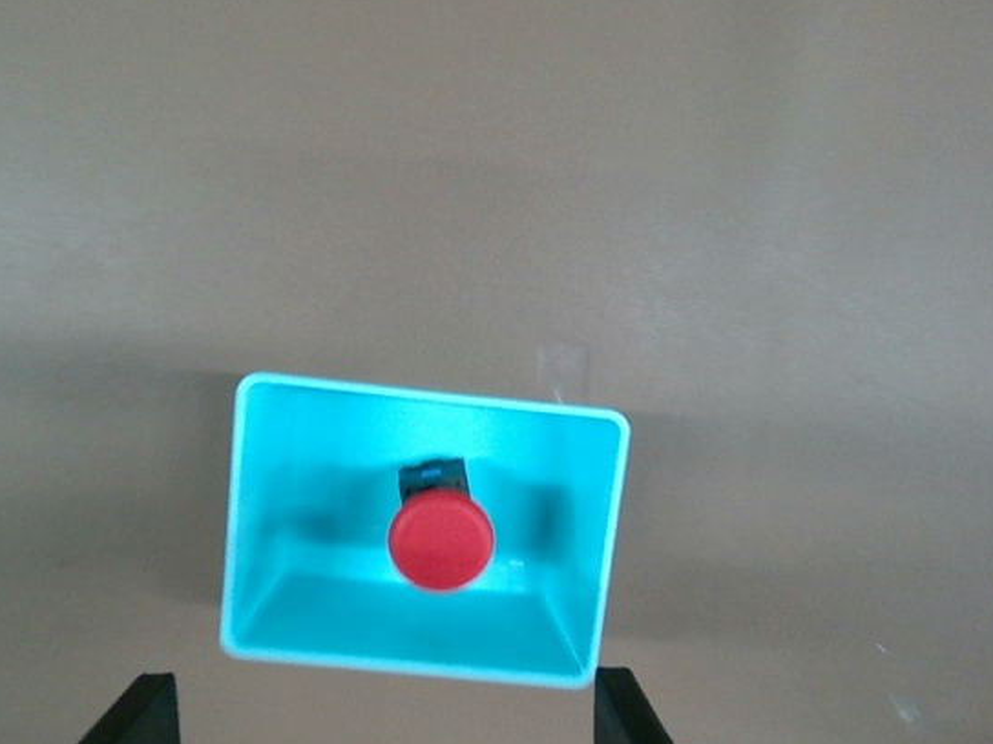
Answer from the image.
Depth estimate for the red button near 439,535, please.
The depth is 0.252 metres.
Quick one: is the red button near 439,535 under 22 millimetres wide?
No
